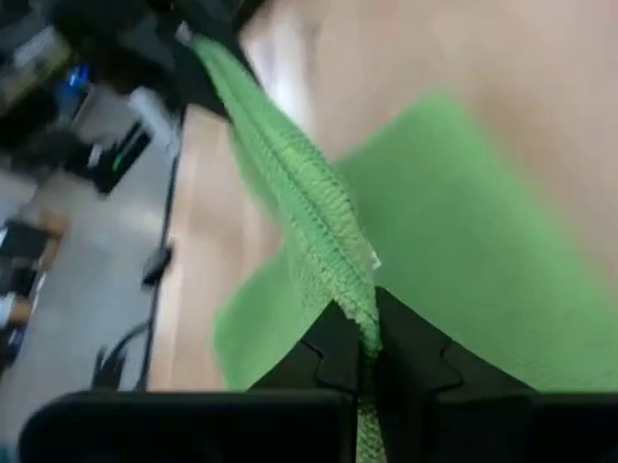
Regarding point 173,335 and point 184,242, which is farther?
point 184,242

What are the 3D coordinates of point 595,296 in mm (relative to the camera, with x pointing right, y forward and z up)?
(94, 133, -21)

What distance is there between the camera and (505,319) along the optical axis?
0.485ft

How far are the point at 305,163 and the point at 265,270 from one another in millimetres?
175

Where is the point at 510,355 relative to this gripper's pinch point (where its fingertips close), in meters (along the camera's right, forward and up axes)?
(0.057, 0.033, -0.024)

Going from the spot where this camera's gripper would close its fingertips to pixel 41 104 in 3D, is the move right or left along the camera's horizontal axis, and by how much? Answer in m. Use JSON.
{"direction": "left", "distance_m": 0.130}

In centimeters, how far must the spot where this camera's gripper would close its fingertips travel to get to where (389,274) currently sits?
8.6

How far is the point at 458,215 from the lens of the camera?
0.18 meters

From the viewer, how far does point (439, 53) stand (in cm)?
23.3

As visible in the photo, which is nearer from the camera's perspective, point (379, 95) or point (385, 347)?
point (385, 347)

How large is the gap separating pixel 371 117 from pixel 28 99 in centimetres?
17.8

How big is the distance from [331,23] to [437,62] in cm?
14.7

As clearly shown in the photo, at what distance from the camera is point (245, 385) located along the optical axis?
0.25 meters

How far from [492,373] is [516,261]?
0.344ft

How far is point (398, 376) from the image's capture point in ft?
0.24

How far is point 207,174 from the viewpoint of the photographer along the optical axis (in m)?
0.43

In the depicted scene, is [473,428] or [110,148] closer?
[473,428]

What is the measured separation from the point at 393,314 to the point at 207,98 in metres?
0.12

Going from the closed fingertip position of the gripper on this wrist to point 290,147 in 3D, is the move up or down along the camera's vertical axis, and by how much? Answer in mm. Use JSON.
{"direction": "up", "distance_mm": 44}

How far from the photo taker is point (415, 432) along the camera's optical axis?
65 mm

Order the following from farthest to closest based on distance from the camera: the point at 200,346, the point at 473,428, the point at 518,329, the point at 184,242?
the point at 184,242 → the point at 200,346 → the point at 518,329 → the point at 473,428

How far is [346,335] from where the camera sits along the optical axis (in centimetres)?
7.7

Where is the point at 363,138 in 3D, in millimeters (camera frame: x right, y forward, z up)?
(34, 258, 58)

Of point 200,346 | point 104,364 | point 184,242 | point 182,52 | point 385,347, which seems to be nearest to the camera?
point 385,347

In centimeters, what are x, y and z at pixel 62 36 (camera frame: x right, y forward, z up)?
(-9.5, 16.1, 7.5)

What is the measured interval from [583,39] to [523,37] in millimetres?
29

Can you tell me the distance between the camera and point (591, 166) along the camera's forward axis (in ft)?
0.49
